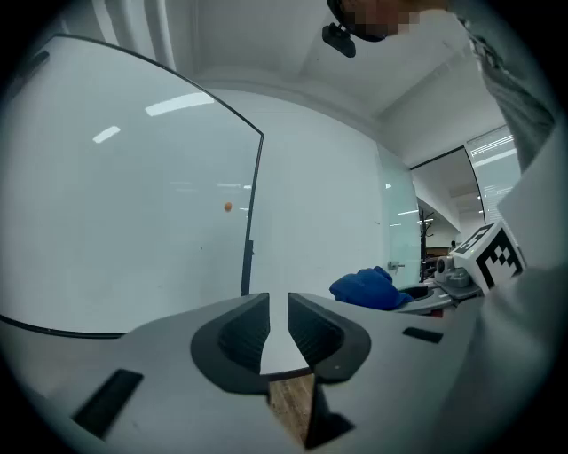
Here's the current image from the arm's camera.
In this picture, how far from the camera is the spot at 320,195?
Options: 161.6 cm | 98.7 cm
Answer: 98.7 cm
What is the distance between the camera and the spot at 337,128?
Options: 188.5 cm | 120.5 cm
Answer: 120.5 cm
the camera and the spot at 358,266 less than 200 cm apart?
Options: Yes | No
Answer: Yes
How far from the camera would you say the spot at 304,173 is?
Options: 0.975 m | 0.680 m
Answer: 0.975 m
